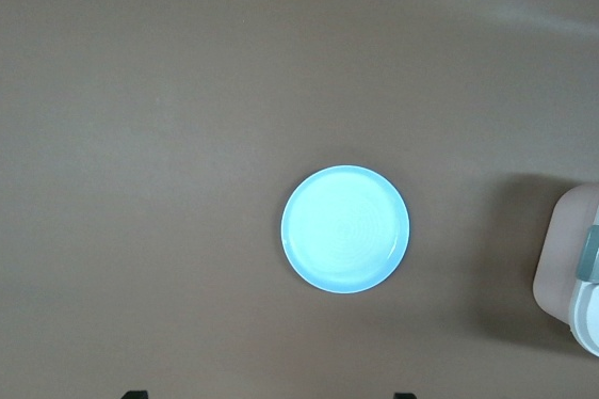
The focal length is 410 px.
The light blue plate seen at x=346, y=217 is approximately 0.186 m in width.
